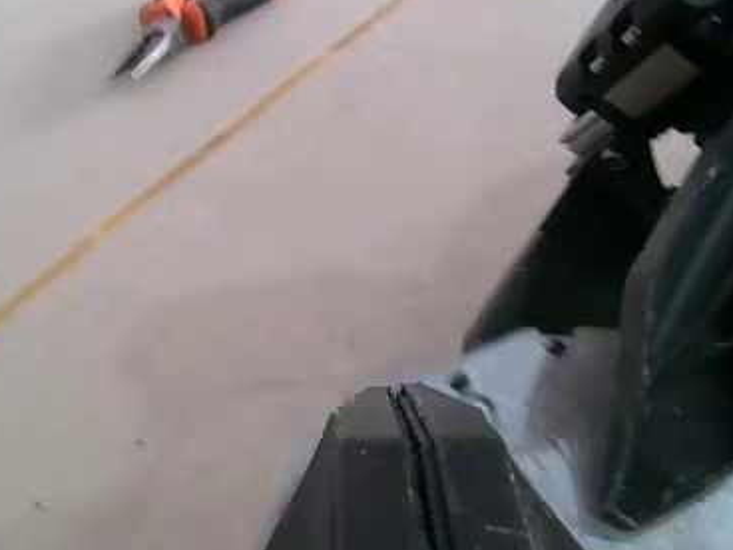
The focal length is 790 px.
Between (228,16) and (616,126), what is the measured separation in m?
0.347

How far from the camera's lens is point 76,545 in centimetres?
16.8

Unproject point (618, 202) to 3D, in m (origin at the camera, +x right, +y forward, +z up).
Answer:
(0.047, 0.152, 0.013)

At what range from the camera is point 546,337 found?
0.403 feet

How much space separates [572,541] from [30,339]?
203mm

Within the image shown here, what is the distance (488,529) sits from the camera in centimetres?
6.6

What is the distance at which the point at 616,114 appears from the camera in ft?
0.465

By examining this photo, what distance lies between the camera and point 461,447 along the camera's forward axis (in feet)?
0.253

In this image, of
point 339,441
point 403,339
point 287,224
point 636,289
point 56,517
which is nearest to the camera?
point 339,441

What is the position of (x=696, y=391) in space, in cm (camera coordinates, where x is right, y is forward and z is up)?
(3.9, 9.5, -1.4)

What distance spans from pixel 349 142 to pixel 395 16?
0.141m

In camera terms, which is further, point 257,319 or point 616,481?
point 257,319

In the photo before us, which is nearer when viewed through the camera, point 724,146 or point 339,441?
point 339,441

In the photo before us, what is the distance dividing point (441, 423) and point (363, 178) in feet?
0.697

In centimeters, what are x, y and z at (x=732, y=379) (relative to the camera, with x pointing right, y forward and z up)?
(4.4, 9.6, -1.3)

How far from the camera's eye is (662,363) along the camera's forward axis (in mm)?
94

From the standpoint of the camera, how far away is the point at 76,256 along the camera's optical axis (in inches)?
10.56

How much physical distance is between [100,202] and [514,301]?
0.686 ft

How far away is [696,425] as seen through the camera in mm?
94

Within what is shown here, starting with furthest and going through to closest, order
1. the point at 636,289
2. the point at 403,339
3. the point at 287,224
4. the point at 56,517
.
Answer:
the point at 287,224
the point at 403,339
the point at 56,517
the point at 636,289

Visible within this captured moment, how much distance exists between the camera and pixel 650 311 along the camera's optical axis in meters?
0.095

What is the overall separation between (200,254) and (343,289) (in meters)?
0.056

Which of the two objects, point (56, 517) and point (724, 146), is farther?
point (56, 517)
